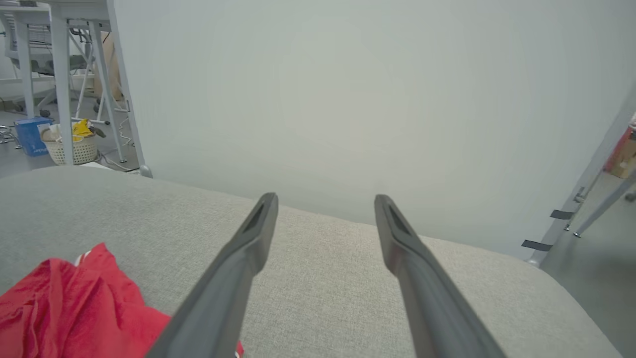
Estimate how far from the lens the garment at x=74, y=313 is.
Answer:
0.189 meters
Is the spot at x=505, y=93 at less than 1 meter from the camera?
Answer:
Yes
how far away is the spot at x=79, y=161 from the camera in this shot
Answer:
1.309 meters
Looking at this photo, is the spot at x=229, y=223 or the spot at x=133, y=93 farther from where the picture was taken?
Answer:
The spot at x=133, y=93
Tell me the distance from the viewpoint to the spot at x=533, y=345.
Answer:
0.261 meters
What's the range from the camera to the spot at x=194, y=136?
Answer:
0.727 meters
For this image, determine the depth of the spot at x=52, y=317.
Answer:
0.174 meters
